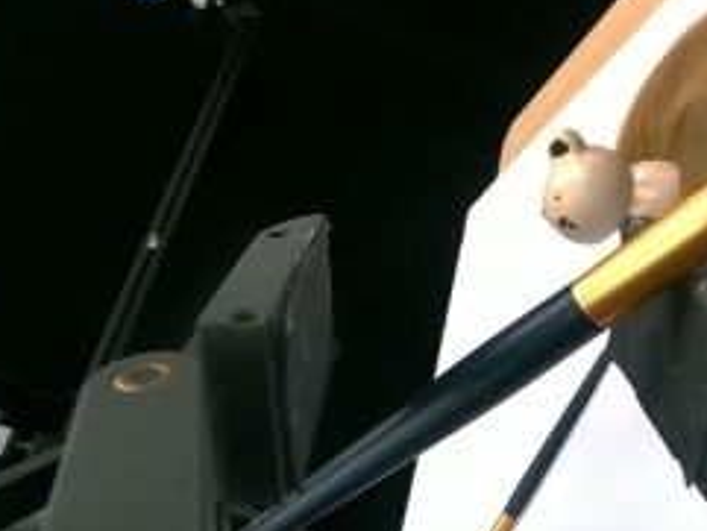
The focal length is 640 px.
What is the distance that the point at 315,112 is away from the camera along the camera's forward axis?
1.370m

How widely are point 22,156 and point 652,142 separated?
115.2 cm

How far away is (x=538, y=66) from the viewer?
4.776ft

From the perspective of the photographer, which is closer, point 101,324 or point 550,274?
point 550,274

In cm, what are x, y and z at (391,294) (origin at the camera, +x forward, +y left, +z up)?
(129.6, -8.2, -6.0)

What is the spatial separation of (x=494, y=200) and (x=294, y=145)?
84.7cm

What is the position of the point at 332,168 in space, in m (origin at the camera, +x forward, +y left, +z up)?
(1.348, 0.037, 0.199)

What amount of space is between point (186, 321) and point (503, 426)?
85.5 centimetres

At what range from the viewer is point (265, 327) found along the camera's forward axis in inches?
3.27

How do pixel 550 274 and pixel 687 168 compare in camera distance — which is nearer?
pixel 687 168

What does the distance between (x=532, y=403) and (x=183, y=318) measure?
88.6 centimetres

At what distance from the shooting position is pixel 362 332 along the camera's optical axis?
1247mm

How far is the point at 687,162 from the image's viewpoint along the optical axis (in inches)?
7.51

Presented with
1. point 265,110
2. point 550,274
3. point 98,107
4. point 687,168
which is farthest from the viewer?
point 265,110

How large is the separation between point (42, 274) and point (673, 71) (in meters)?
1.104

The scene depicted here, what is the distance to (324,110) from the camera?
137.9 centimetres

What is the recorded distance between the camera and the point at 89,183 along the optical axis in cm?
116.8

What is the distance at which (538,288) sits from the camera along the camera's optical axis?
400 millimetres

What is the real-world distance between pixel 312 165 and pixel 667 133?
1170 millimetres

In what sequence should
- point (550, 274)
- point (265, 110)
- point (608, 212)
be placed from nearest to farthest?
1. point (608, 212)
2. point (550, 274)
3. point (265, 110)

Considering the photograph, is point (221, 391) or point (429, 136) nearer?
point (221, 391)

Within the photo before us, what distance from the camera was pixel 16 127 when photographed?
3.763ft

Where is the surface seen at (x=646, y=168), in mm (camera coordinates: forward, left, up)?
(164, -79, 26)
